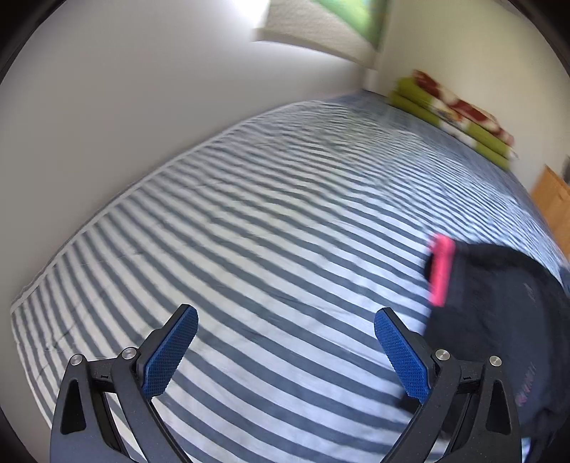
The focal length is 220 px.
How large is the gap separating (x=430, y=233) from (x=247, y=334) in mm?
315

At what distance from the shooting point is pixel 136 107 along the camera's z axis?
25.3 centimetres

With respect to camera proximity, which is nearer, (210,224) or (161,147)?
(210,224)

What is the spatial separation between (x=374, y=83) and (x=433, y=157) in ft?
4.52

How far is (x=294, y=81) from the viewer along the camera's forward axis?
0.60 m

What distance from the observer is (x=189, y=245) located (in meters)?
0.24

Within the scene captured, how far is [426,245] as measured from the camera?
28.9cm

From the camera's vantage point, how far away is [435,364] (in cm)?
5.9

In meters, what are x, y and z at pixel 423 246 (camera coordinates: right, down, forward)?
(0.203, 0.009, 0.286)

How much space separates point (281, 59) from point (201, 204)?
532mm

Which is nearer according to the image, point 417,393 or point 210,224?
point 417,393

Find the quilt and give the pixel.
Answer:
[267, 213]

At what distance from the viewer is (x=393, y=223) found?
31.0 centimetres

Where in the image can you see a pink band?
(442, 270)

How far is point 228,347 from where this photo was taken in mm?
173

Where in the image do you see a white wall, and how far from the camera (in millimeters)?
(142, 106), 262 millimeters

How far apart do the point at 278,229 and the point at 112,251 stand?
0.23m

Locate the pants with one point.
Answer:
(499,320)

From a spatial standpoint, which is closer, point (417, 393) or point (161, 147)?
point (417, 393)

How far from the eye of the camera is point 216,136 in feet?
1.41

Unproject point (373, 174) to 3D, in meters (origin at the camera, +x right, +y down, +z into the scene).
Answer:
(0.169, -0.131, 0.396)
